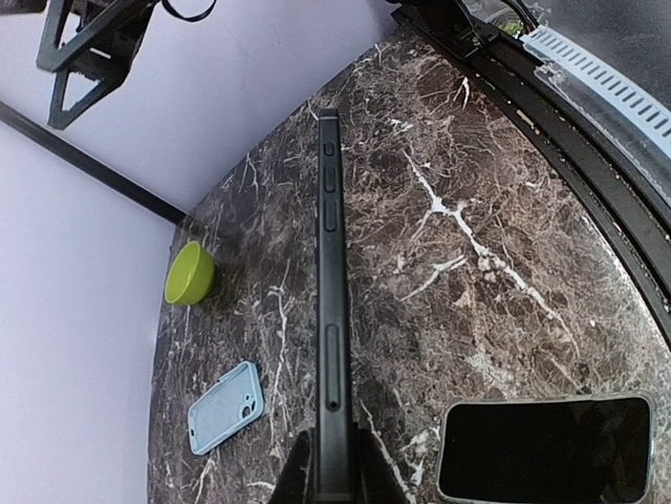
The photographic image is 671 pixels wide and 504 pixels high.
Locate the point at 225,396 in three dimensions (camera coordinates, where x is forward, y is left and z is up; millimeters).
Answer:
(422, 128, -182)

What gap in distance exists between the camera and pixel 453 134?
362 mm

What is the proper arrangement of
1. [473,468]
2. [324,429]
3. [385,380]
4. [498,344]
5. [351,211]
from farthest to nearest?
[351,211] → [385,380] → [498,344] → [473,468] → [324,429]

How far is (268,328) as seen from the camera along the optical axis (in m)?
0.429

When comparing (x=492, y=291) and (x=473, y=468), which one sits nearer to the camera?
(x=473, y=468)

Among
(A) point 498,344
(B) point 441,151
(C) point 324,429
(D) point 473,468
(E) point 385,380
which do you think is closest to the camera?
(C) point 324,429

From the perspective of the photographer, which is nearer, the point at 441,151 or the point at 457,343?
the point at 457,343

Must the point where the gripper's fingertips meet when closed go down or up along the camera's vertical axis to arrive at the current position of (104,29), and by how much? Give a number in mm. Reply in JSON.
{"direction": "up", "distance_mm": 183}

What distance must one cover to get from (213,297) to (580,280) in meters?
0.504

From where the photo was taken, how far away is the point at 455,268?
29.6 cm

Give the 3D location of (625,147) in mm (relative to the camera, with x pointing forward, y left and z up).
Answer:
(216, -246, 87)

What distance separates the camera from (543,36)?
1.046 ft

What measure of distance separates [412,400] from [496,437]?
0.080m

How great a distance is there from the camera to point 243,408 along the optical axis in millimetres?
393

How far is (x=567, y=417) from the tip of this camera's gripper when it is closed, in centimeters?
18.0

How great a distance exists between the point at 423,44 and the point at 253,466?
0.619 meters

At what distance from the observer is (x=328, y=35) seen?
627mm

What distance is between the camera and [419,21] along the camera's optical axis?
1.660ft

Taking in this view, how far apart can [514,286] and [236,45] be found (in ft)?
2.154

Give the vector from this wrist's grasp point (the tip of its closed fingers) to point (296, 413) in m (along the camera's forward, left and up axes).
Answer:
(0.249, 0.034, -0.109)

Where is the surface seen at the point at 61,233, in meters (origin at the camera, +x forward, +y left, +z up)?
(0.623, 0.567, 0.041)

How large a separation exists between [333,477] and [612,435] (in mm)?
203

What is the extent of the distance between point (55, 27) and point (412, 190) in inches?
13.56

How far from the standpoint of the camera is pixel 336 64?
0.678 meters

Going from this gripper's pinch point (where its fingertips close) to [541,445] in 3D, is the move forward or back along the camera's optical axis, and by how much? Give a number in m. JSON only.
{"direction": "forward", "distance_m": 0.087}

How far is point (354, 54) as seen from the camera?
0.665 m

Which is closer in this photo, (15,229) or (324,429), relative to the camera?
(324,429)
